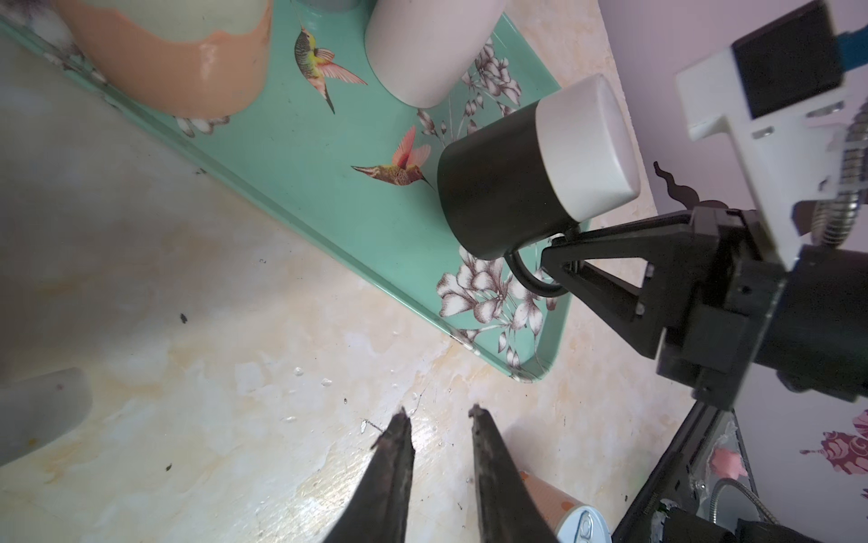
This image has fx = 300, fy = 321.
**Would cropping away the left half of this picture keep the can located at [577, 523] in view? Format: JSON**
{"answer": "yes"}

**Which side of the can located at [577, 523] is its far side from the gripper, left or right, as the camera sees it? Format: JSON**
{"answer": "right"}

